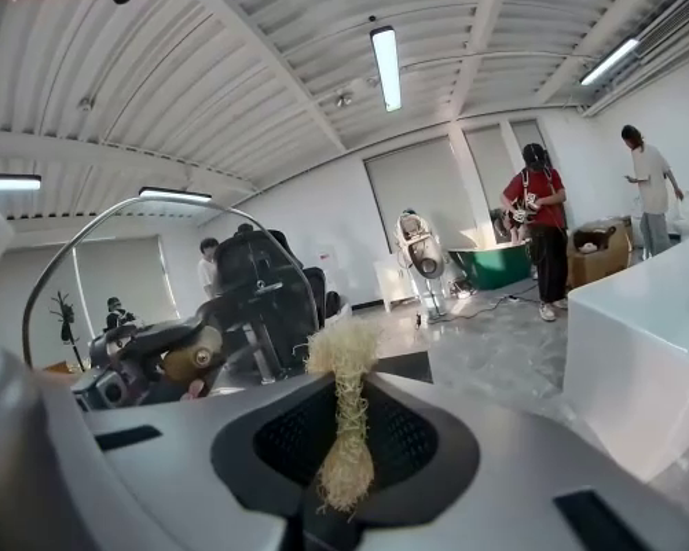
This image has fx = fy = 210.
Input: Tell me the distance from the camera to the scrubber at (347, 404). I need it in m.
Output: 0.09 m
Input: How far does the camera sit from the point at (442, 187), in m?
Output: 3.01 m
Input: What's the range from the camera to the point at (396, 132), in m?
Output: 2.86 m
Input: At what distance from the camera does the point at (206, 226) appear, in m?
Output: 4.18 m
Input: What depth would a depth sensor at the camera report for the point at (296, 223), in m?
Output: 3.67 m
Input: Which is nearer in depth, the point at (432, 257) or the point at (427, 316)?
Output: The point at (432, 257)
Input: Based on this photo, what's the distance between the point at (473, 99) and the point at (432, 257), in m?
Output: 2.76 m
Input: What is the Euclidean distance between the point at (396, 132) and the scrubber at (347, 404), in m?
Output: 3.72 m
